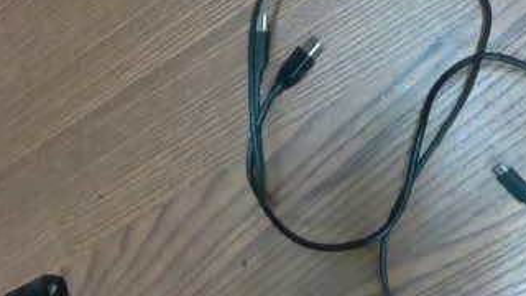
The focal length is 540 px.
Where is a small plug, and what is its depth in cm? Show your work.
Position in the image: (298, 63)
Edge pixels: (279, 85), (318, 40)
Apparent span = √((318 - 279)² + (85 - 40)²) = 60 px
Actual span ≈ 4.2 cm
Depth = focal length × actual span / apparent span = 540 × 4.2 / 60 = 37.8 cm
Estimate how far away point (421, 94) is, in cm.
36.9
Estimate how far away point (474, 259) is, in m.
0.36
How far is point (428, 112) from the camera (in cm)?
36.6
